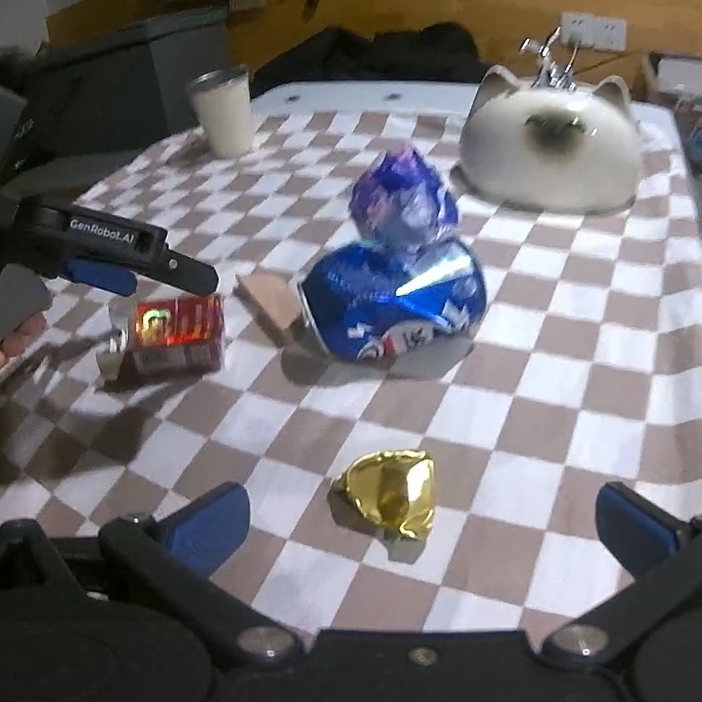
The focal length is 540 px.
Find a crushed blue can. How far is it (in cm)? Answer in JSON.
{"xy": [373, 302], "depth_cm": 30.2}
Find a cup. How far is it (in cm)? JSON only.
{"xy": [221, 93], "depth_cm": 55.9}
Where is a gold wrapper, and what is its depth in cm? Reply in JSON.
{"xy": [389, 487], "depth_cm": 24.4}
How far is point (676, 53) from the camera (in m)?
1.107
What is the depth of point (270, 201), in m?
0.513
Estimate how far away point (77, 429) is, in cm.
29.8
